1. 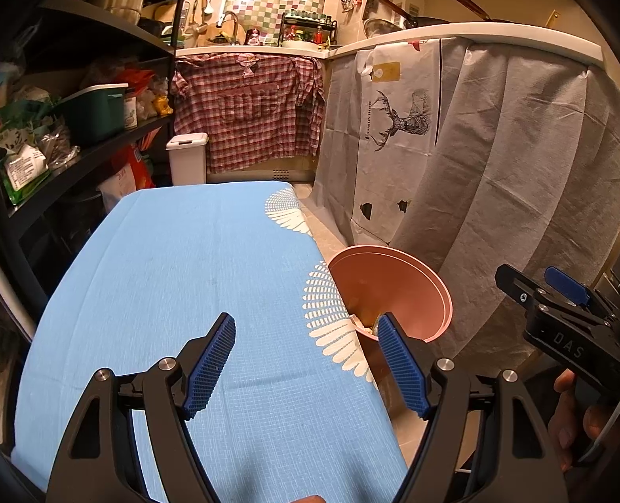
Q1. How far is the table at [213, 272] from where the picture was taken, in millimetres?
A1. 338 mm

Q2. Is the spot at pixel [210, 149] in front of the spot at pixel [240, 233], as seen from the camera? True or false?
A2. false

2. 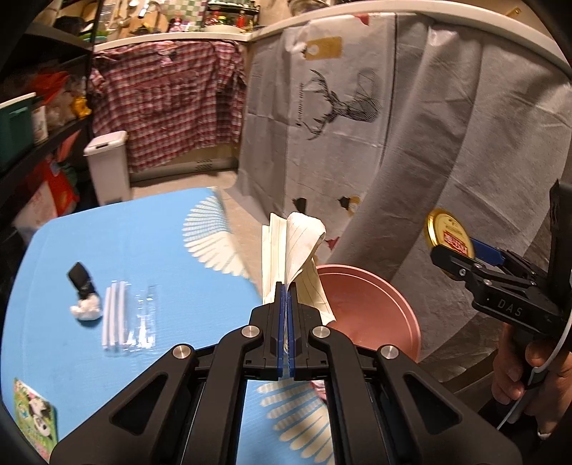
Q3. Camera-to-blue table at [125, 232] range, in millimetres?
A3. 316 mm

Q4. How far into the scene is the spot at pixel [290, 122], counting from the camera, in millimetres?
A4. 573 mm

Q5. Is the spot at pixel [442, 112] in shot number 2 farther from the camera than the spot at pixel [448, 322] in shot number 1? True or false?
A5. false

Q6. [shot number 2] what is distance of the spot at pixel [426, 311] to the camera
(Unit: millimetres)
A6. 346 mm

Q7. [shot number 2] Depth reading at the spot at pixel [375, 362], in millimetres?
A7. 64 mm

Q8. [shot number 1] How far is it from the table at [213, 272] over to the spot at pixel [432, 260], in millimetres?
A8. 460 mm

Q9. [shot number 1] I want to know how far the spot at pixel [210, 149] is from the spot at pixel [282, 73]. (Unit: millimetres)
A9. 562 mm

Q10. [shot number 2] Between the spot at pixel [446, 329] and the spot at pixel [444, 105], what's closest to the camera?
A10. the spot at pixel [444, 105]

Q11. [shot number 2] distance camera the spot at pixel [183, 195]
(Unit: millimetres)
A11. 433 mm

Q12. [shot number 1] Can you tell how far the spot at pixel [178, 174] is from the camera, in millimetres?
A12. 1002 mm

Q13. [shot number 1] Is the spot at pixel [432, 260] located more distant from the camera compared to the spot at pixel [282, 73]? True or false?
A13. false

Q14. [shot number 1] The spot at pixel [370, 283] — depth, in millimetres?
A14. 544 mm

